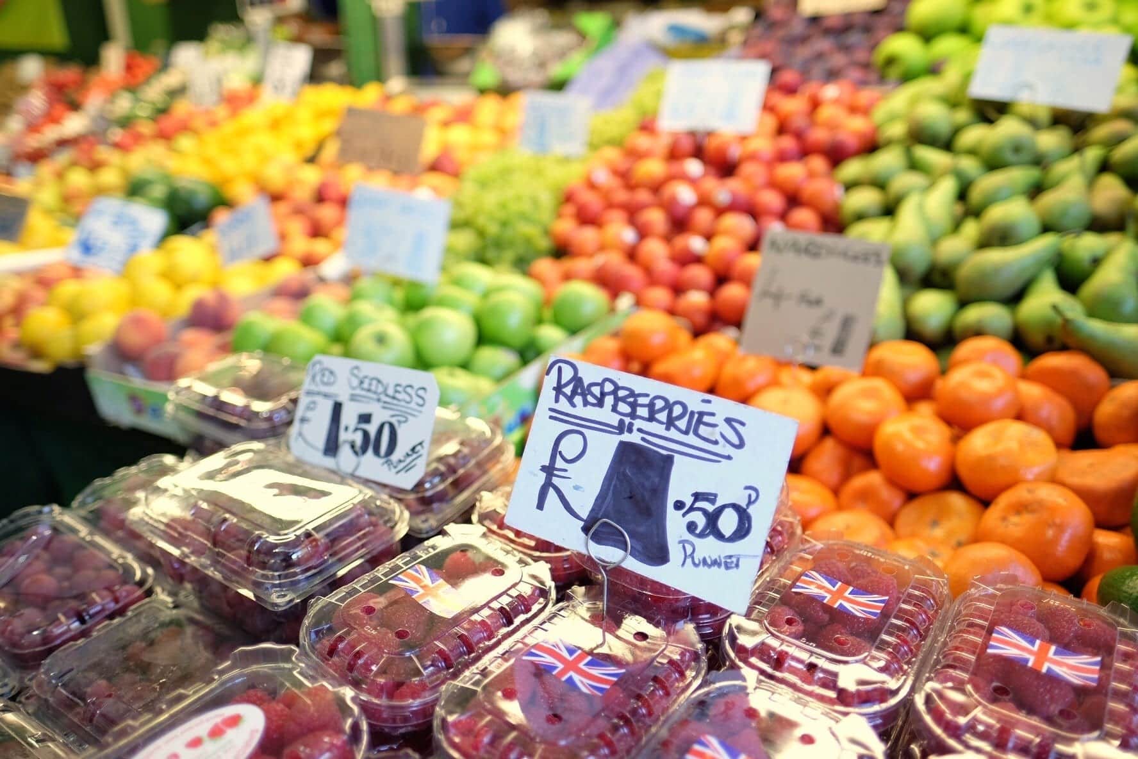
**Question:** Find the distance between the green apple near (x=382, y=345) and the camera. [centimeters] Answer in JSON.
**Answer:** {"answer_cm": 99.9}

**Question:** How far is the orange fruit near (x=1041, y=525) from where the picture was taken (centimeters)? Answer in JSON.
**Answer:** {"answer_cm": 68.4}

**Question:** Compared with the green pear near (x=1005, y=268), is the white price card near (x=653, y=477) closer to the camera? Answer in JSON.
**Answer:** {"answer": true}

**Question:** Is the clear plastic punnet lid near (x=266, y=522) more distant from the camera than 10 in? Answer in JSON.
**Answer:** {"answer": true}

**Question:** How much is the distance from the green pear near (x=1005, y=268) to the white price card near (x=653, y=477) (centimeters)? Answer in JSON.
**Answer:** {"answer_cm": 53.5}

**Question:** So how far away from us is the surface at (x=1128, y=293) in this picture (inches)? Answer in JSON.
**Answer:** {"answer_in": 34.5}

